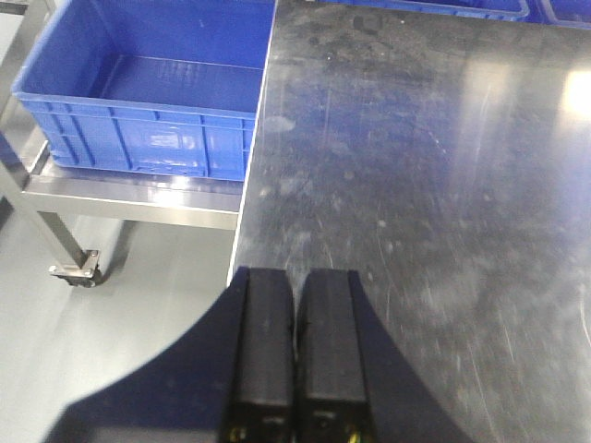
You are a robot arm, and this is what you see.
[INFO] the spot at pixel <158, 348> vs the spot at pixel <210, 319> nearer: The spot at pixel <210, 319>
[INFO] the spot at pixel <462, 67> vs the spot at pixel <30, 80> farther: The spot at pixel <30, 80>
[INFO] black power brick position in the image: No black power brick in view
